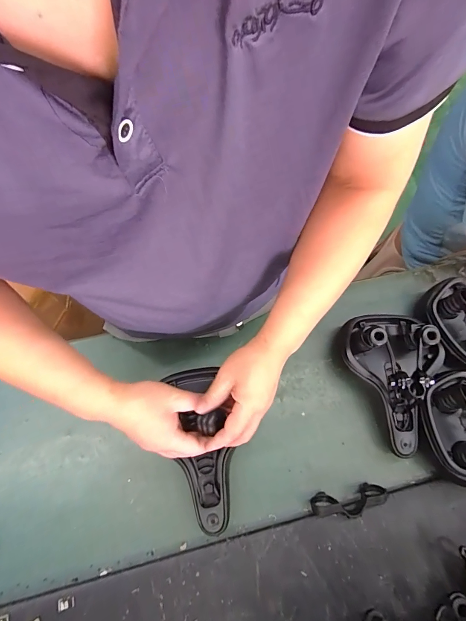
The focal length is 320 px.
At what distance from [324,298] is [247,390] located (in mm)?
144

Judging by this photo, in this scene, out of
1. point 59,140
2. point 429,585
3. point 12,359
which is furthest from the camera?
point 429,585

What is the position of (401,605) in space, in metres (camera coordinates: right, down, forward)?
(0.256, 0.448, 0.480)

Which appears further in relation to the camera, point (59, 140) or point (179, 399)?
point (179, 399)

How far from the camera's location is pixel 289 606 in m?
0.47

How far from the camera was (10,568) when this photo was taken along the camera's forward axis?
488 mm

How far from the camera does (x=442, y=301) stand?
0.64m

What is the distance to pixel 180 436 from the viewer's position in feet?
1.33

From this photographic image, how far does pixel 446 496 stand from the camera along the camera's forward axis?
20.71 inches

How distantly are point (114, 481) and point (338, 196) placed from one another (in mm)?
556

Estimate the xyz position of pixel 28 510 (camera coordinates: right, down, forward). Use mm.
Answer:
(-330, 323, 520)

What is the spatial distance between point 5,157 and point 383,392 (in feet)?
1.97

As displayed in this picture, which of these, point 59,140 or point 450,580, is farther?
point 450,580

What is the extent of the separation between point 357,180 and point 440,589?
616mm

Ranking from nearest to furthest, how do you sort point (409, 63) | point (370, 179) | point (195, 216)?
point (409, 63)
point (195, 216)
point (370, 179)

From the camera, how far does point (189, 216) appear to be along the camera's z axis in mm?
253

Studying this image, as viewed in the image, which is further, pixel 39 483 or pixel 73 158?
pixel 39 483

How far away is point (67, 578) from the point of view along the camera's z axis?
48.5 centimetres

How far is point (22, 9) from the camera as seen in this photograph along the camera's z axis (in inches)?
5.12

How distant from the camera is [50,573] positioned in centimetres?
48.8

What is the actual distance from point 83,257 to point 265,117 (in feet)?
0.56

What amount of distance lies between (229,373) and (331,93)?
0.31 meters

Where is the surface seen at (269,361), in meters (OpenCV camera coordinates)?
(0.045, 0.064, 0.404)
